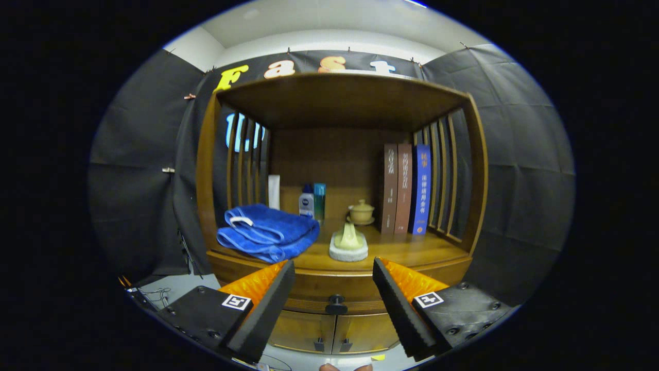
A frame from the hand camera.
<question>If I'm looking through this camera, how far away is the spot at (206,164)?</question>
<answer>The camera is 258 millimetres from the spot at (206,164).</answer>
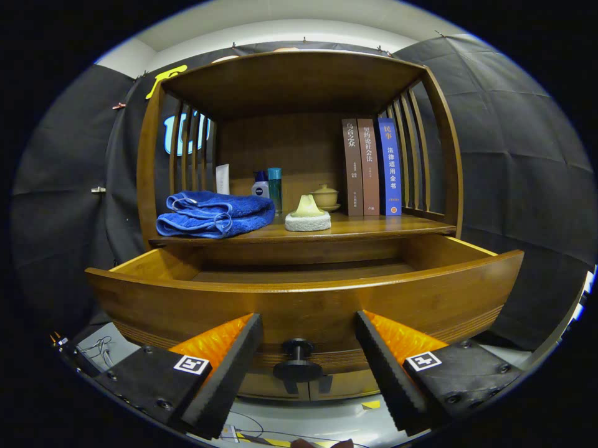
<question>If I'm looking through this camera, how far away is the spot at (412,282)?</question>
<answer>The camera is 127 millimetres from the spot at (412,282).</answer>
